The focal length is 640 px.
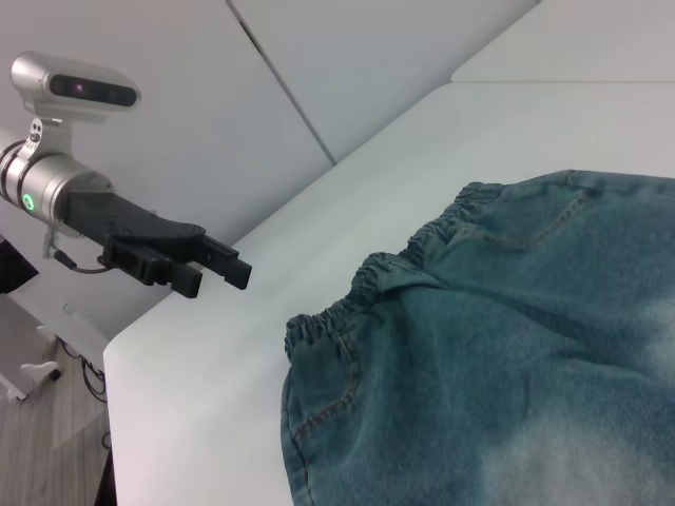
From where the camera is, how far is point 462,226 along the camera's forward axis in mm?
588

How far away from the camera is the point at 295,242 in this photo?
852 mm

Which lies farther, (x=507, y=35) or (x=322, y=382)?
(x=507, y=35)

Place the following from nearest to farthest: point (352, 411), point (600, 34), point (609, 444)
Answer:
point (609, 444)
point (352, 411)
point (600, 34)

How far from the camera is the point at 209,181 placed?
96.4 cm

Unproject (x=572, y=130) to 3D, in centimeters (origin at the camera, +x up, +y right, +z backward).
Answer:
(12.9, 23.6, -66.7)

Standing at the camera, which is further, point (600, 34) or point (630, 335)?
point (600, 34)

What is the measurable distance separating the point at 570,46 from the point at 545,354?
1.966 ft

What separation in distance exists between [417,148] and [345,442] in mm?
509

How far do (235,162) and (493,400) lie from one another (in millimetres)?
664

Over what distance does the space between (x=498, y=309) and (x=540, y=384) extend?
75 mm

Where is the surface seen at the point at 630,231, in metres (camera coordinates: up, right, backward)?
(0.017, 0.211, -0.475)

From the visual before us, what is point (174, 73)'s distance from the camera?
888 millimetres

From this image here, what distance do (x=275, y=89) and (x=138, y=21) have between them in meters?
0.205

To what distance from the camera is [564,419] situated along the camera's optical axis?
354 mm

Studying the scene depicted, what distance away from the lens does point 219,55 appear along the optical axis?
0.903 m

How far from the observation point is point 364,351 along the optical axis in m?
0.529

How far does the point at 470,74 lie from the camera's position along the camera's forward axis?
39.17 inches

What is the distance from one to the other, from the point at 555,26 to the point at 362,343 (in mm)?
652

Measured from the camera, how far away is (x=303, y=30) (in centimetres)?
93.2

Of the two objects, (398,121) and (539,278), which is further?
(398,121)

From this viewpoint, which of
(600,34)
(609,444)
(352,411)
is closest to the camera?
(609,444)

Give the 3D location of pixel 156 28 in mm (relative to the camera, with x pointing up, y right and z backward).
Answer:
(302, -251, -861)
